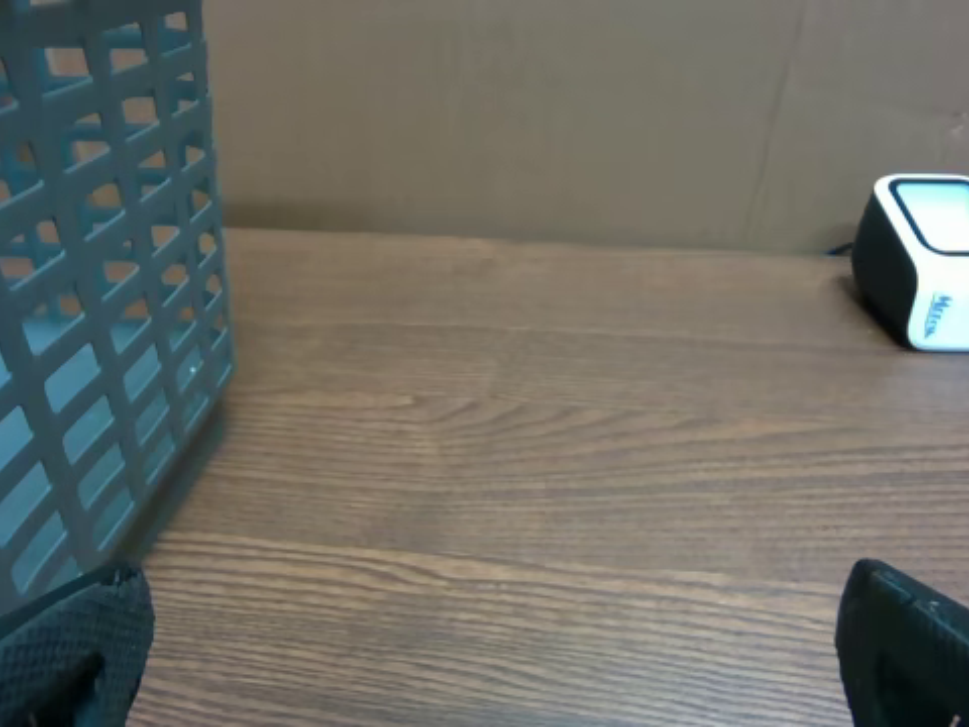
Query: Suppose you drive the end effector forward by 9 cm. Would you still come up short of the basket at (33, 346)? Return a boolean.
Result: True
Query: What lateral offset do the fingertips have to make up to be aligned with the basket?
Result: Left by 14.5 cm
